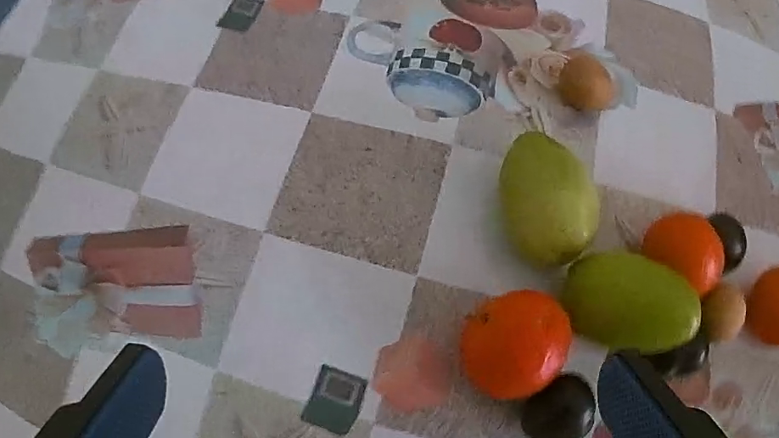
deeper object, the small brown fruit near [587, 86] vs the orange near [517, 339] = The small brown fruit.
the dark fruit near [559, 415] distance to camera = 6.3 inches.
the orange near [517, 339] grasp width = 1.6 inches.
